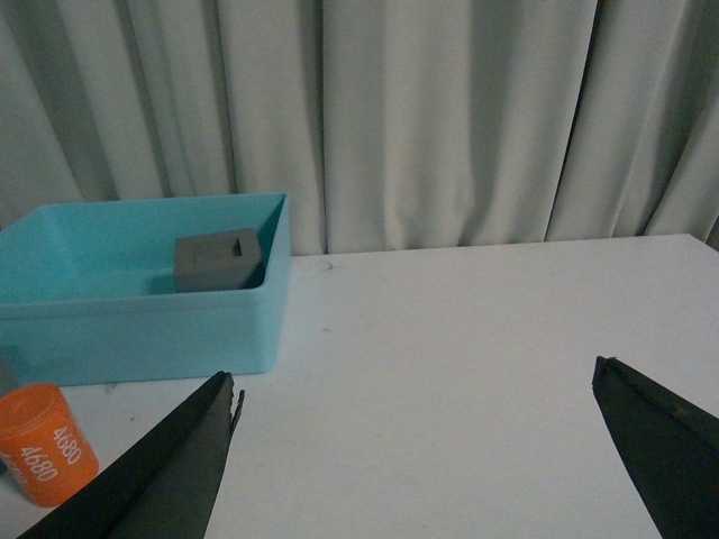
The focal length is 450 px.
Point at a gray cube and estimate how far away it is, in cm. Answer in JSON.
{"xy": [223, 261], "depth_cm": 46.3}
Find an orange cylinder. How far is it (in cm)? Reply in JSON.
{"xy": [48, 455], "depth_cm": 30.2}
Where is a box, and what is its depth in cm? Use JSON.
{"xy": [106, 281], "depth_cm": 59.3}
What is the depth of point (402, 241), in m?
0.651
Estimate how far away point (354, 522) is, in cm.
31.3
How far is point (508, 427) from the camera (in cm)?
37.8
